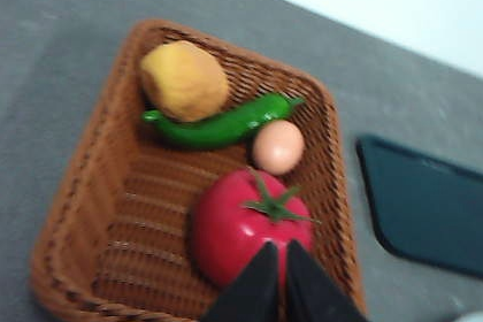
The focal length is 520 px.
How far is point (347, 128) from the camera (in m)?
0.599
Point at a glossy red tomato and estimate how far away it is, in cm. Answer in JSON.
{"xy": [231, 230], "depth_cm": 32.2}
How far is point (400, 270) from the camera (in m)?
0.467
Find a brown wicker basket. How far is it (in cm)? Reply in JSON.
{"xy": [114, 273], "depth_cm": 33.4}
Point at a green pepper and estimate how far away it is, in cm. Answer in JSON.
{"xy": [225, 129], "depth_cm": 44.6}
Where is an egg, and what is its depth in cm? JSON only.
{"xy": [280, 140], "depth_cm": 44.5}
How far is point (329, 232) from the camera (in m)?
0.383
